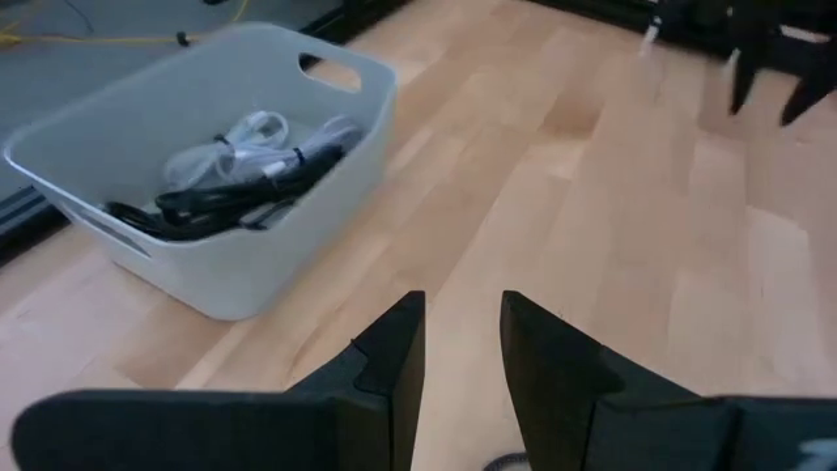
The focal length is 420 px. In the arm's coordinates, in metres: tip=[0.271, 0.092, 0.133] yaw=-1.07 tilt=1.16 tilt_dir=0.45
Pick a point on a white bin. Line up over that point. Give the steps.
White bin: at (307, 196)
Spot straight below the gripper: below the picture
Offset right in the picture ≈ -0.070 m
Offset up in the picture ≈ 0.133 m
Picture right, in the arm's axes = (cos(yaw), sin(yaw)) = (cos(-1.07), sin(-1.07)) = (0.480, -0.877)
Picture up, in the arm's axes = (-sin(yaw), cos(yaw)) = (0.877, 0.480)
Move = offset right × picture right + offset up × picture up = -0.070 × (0.480, -0.877) + 0.133 × (0.877, 0.480) = (0.083, 0.125) m
Target = tip + move = (0.271, 0.092) + (0.083, 0.125) = (0.354, 0.217) m
Distance to move = √(0.083² + 0.125²) = 0.150 m
Lined up before the move (within 0.02 m)? 0.150 ≥ 0.02, so no
